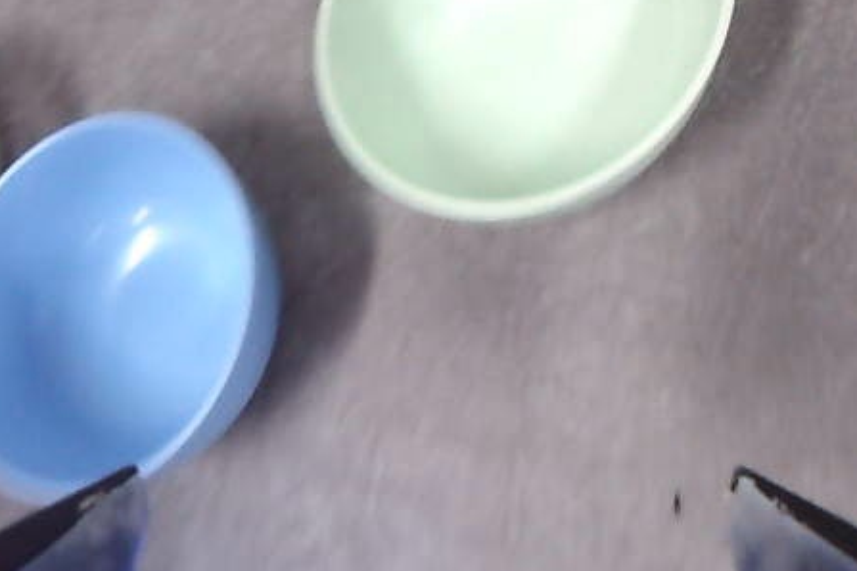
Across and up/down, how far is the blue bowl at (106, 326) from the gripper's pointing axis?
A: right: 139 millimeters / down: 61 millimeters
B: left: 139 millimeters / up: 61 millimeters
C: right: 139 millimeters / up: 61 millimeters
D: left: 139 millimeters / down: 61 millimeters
D
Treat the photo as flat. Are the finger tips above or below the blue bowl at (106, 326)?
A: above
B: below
B
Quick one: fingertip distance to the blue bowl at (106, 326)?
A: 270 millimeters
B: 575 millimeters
A
